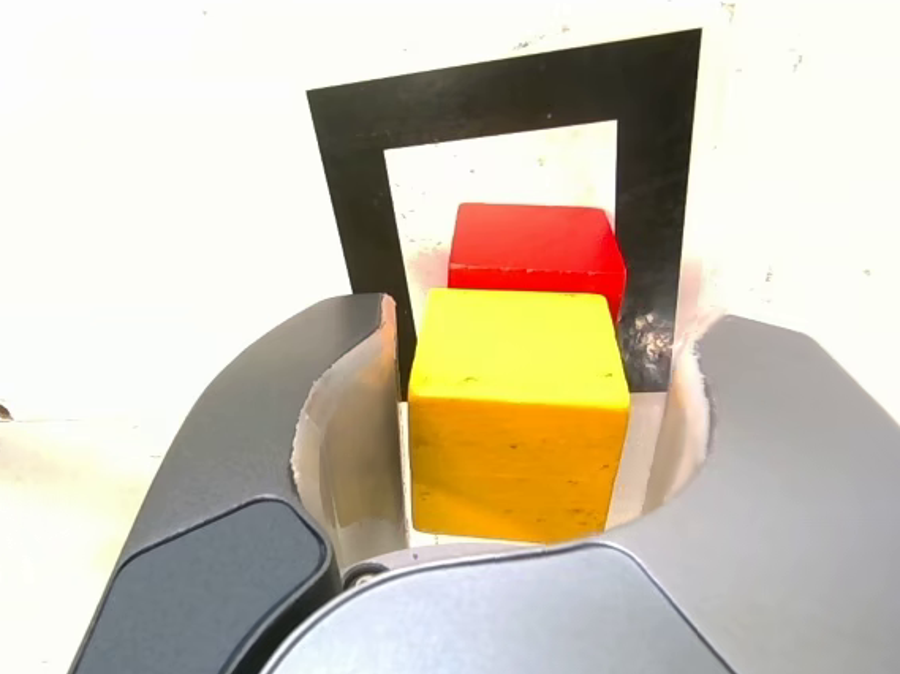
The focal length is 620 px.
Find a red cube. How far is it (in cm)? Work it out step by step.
Position in the image: (522, 247)
Edge pixels: (453, 234), (626, 268)
Apparent span = √((626 - 453)² + (268 - 234)²) = 176 px
True span ≈ 4.2 cm
Distance = focal length × true span / apparent span = 620 × 4.2 / 176 = 14.8 cm
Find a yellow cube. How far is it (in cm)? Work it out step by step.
Position in the image: (518, 396)
Edge pixels: (409, 413), (626, 418)
Apparent span = √((626 - 409)² + (418 - 413)²) = 217 px
True span ≈ 3.8 cm
Distance = focal length × true span / apparent span = 620 × 3.8 / 217 = 10.9 cm
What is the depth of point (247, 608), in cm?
6.3
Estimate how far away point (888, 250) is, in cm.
16.4
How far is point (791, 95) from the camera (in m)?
0.147
